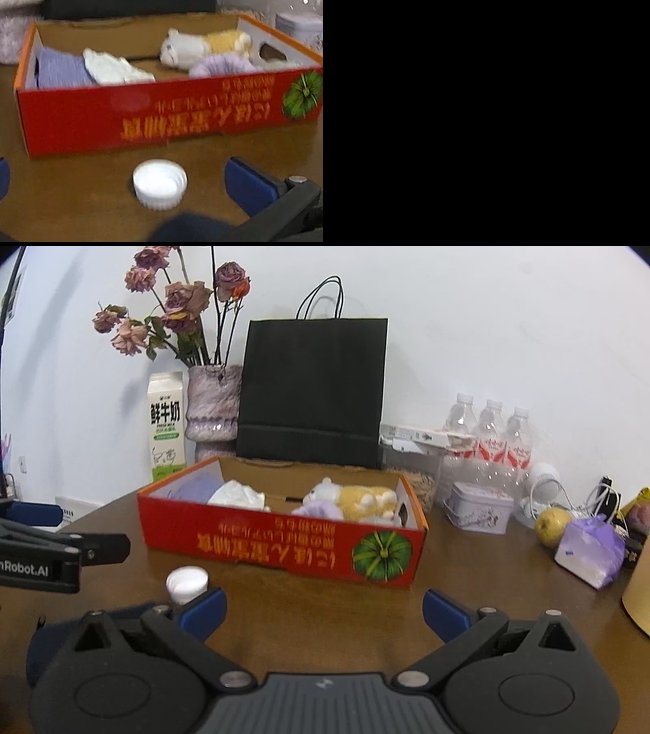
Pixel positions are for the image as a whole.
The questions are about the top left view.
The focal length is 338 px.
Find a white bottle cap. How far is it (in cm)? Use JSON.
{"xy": [159, 185], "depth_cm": 24.1}
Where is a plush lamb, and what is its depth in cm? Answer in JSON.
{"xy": [203, 45], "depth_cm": 44.0}
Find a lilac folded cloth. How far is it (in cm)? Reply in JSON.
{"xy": [61, 69], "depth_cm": 36.3}
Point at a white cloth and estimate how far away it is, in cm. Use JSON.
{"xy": [115, 67], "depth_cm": 37.6}
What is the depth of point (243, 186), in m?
0.12
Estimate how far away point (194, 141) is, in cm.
31.8
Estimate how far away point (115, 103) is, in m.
0.28
